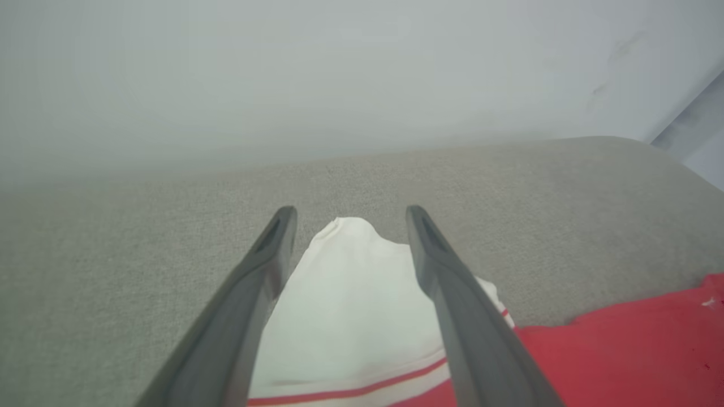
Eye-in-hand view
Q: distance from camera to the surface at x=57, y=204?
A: about 232 millimetres
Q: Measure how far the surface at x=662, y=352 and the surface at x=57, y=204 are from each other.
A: about 497 millimetres
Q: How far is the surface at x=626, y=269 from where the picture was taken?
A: about 244 millimetres
